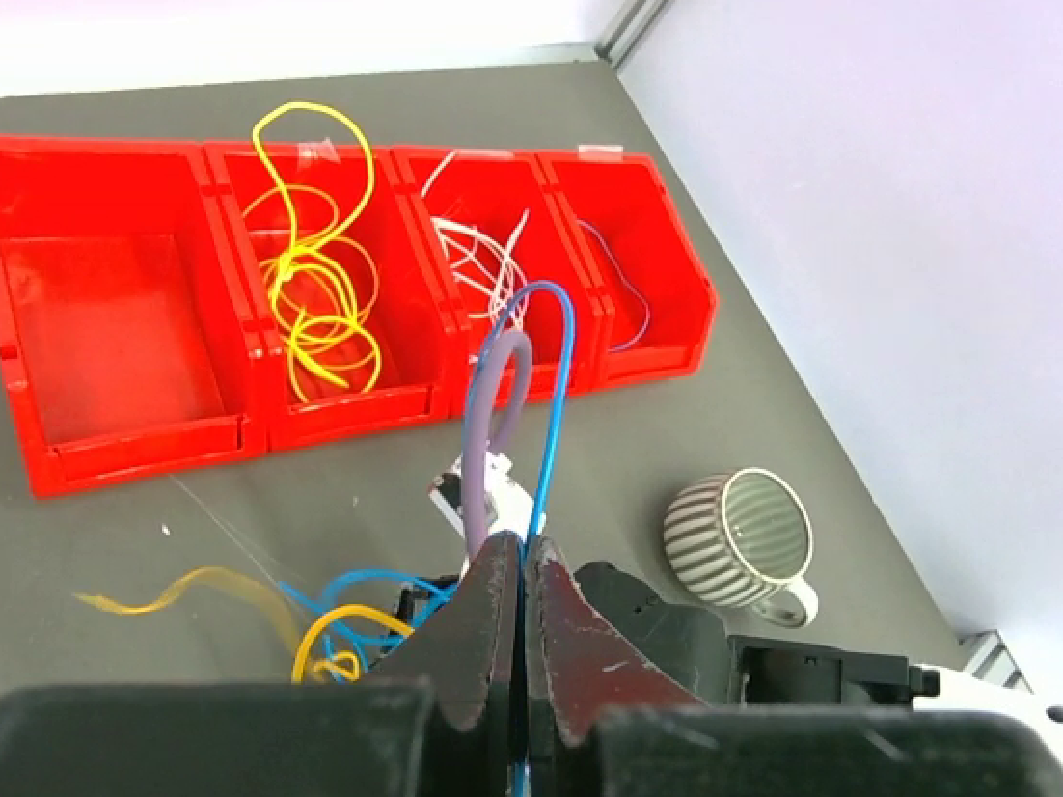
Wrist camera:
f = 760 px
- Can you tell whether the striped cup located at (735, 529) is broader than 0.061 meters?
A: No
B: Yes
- B
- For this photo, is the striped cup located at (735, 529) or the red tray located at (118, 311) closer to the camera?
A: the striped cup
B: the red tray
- B
